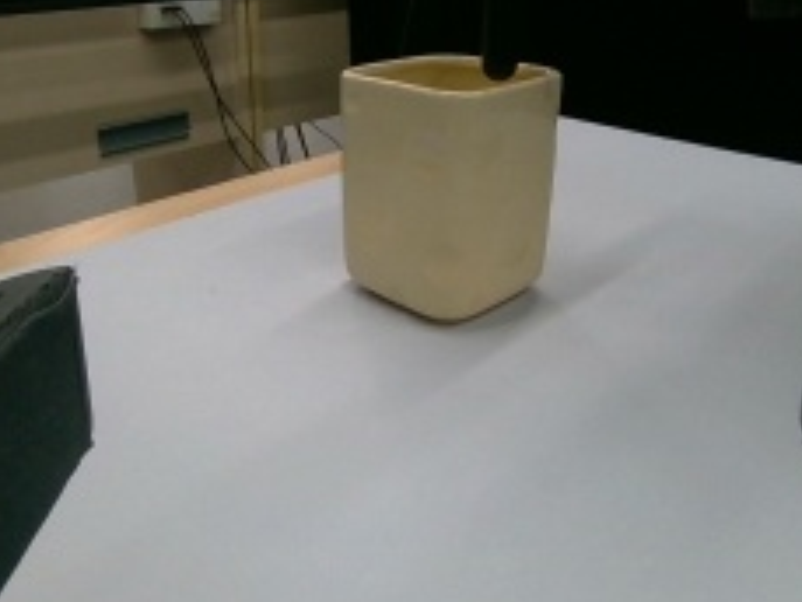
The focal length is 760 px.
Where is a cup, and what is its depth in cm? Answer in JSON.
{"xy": [450, 134], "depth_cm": 31.2}
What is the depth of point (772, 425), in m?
0.28
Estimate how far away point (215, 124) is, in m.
1.70
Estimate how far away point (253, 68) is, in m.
1.71
